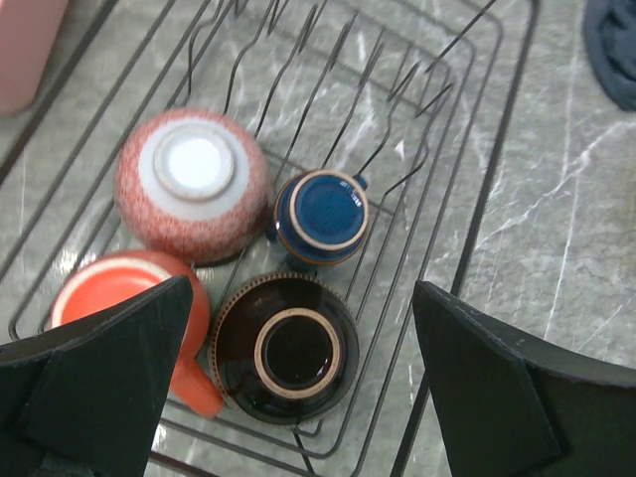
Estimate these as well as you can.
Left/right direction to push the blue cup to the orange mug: left.
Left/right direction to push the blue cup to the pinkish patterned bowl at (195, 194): left.
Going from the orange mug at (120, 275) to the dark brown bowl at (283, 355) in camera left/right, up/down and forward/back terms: 0.071 m to the right, 0.053 m down and 0.055 m forward.
